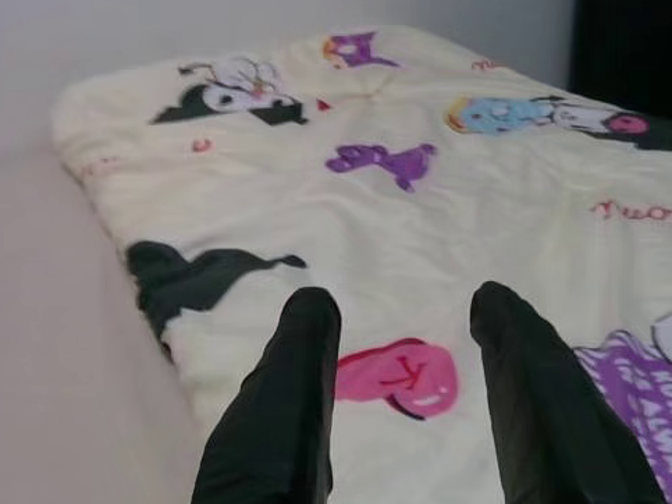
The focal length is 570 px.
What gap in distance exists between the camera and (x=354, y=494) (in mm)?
250

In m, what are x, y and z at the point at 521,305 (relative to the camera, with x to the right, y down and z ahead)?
(0.031, 0.009, 0.095)

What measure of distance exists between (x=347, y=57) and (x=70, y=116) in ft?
1.30

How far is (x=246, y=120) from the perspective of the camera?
689 millimetres

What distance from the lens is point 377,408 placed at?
28.5 cm

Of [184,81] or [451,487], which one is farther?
[184,81]

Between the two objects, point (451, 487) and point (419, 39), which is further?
point (419, 39)

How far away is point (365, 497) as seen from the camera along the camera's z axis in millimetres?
249

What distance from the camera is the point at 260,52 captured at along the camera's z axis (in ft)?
2.86

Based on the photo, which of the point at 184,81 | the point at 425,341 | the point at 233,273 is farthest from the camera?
the point at 184,81

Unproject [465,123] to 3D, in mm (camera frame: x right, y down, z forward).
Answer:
(151, -150, 648)

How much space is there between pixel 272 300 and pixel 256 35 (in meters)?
0.64

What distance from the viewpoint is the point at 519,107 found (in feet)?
2.22

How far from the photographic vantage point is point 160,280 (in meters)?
0.43

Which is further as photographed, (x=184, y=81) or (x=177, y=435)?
(x=184, y=81)

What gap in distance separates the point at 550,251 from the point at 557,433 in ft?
1.22

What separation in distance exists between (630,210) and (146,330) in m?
0.40

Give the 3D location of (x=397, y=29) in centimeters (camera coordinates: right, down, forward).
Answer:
(10.0, -36.4, 91.1)

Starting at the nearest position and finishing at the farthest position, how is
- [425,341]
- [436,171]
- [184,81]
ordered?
[425,341], [436,171], [184,81]

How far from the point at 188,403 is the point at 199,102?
19.15 inches

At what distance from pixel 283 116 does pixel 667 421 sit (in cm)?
54.2

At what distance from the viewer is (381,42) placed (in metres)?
0.89

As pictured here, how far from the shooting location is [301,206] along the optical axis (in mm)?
495
